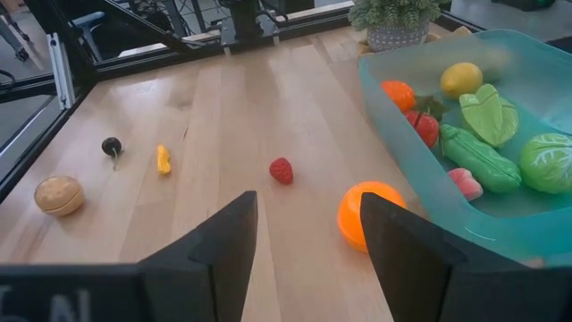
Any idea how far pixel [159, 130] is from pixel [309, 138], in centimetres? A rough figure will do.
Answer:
~23 cm
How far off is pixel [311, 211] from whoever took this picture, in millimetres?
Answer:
~276 mm
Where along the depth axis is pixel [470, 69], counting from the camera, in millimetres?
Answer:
~340 mm
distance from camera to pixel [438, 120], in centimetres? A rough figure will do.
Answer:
~31 cm
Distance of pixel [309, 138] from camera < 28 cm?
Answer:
no
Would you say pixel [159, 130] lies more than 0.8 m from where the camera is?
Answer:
no
